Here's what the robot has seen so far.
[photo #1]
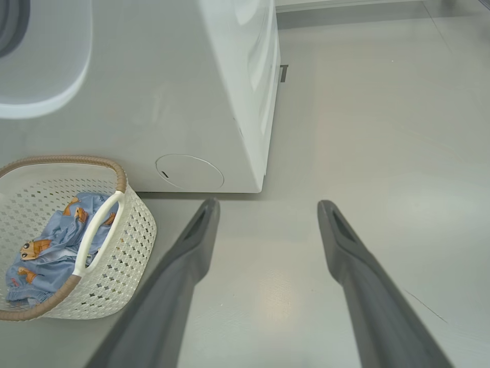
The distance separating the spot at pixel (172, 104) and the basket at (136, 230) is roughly 20.0 centimeters.
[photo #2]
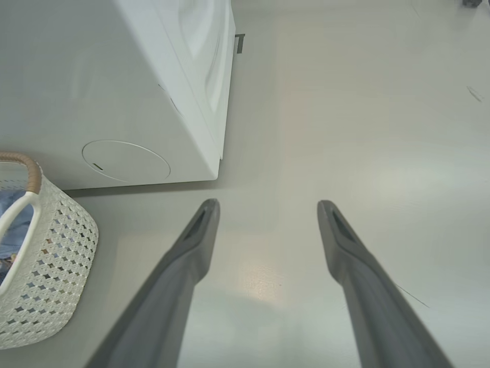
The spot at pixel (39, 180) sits 29.0 centimeters from the camera.
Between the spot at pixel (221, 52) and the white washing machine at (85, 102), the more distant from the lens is the spot at pixel (221, 52).
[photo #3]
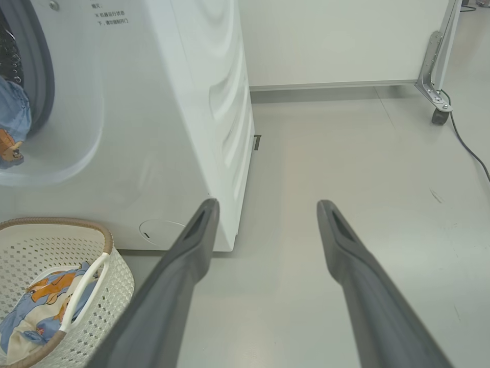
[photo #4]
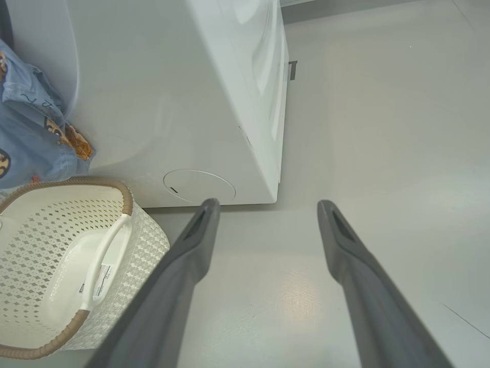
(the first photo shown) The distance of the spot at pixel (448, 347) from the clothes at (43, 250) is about 57.4 centimeters.
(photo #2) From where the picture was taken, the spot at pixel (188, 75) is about 30.8 centimeters away.
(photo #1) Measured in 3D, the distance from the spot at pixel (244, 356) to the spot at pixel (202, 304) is 9.8 centimeters.
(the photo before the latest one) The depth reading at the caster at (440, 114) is 75.9 centimeters.
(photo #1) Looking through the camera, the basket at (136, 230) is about 38.9 centimeters away.
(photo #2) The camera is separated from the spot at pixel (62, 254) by 31.5 centimeters.
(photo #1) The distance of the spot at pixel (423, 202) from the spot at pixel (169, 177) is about 43.6 centimeters.
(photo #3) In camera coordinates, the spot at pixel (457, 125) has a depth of 76.5 centimeters.
